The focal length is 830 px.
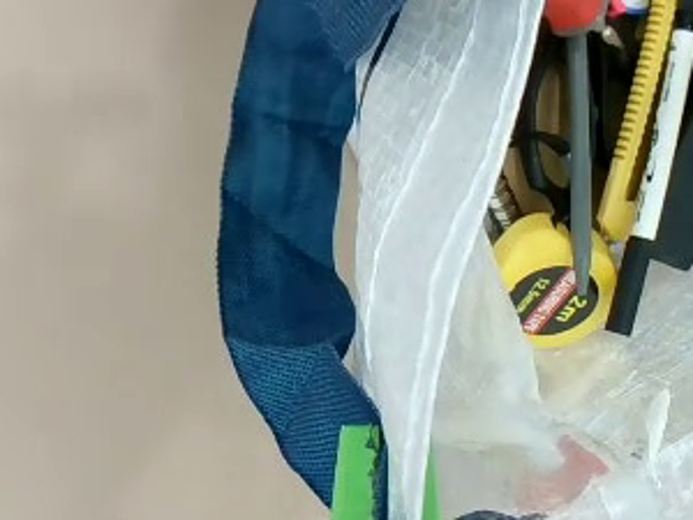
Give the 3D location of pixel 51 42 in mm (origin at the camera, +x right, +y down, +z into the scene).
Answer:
(-134, -97, 354)

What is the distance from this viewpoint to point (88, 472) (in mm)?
389

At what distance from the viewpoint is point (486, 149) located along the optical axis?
10.3cm

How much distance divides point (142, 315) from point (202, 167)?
74 mm

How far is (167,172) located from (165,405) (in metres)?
0.111

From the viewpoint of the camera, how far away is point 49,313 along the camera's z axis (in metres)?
0.374

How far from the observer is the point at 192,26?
364 mm

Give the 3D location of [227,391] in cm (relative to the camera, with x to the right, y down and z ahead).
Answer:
(-5.8, 6.3, 39.5)

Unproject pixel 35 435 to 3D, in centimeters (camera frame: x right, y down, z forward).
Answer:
(-15.2, 8.4, 38.1)

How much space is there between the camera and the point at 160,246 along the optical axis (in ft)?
1.242

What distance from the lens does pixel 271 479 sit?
1.333 ft

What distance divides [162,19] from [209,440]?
0.199 metres

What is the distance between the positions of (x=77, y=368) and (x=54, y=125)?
113 mm

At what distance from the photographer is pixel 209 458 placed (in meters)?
0.399

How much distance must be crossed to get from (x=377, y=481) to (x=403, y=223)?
37mm

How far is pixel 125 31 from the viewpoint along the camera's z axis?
1.178 feet

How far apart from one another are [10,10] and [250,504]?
264 millimetres

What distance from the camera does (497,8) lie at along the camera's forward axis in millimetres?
100
